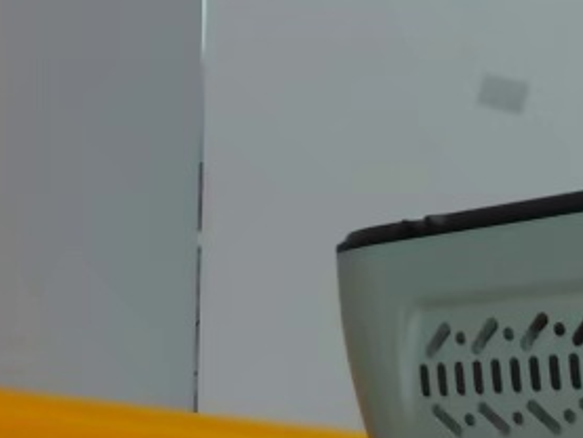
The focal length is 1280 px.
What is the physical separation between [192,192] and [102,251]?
0.126m

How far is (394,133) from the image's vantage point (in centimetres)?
85.3

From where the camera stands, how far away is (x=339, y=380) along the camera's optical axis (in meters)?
0.867

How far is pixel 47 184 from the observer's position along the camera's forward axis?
703mm

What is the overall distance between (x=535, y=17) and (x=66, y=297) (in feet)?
1.141

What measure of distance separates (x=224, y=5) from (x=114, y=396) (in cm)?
27.7

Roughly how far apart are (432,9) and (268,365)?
0.863ft

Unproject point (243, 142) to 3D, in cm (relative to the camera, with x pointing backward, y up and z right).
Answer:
(-87.7, 5.2, -3.3)

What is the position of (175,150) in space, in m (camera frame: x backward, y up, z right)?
(-0.848, 0.045, -0.076)

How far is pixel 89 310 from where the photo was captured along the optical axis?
2.454ft

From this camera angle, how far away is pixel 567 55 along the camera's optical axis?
82.5cm

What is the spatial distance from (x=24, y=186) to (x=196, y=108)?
0.216 meters

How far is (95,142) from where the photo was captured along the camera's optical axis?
75.1 centimetres

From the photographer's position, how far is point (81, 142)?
28.96 inches

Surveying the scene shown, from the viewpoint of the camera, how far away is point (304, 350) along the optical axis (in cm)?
87.2

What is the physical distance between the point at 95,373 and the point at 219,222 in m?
0.168

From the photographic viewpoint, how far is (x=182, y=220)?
0.858m

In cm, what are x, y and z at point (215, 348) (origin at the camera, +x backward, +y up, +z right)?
(-88.7, -9.0, -5.3)
